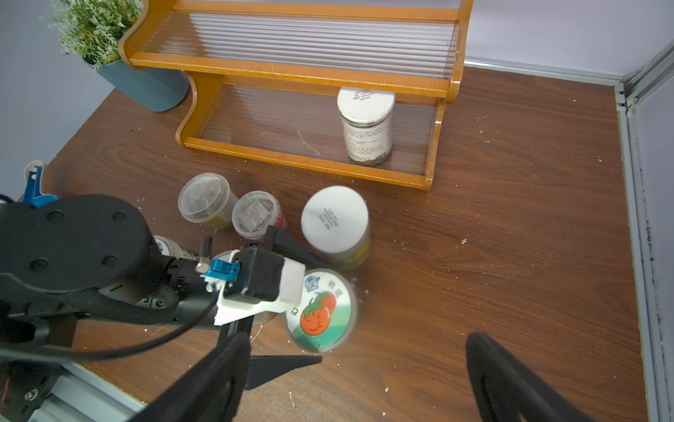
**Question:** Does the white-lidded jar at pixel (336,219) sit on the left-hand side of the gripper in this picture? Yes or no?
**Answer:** Yes

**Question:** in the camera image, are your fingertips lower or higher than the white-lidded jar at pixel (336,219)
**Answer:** Lower

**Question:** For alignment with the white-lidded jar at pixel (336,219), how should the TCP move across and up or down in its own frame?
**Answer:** Left 0.6 in / down 2.0 in

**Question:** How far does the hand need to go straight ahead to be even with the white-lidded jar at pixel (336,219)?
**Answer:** About 7.8 in

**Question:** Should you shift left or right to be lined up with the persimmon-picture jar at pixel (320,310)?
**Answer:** Left

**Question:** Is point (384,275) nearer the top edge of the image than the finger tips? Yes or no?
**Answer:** Yes

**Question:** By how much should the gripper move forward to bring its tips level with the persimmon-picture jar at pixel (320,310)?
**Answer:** About 5.0 in

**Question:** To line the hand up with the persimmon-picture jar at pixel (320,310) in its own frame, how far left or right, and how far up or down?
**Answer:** Left 1.3 in / down 4.8 in

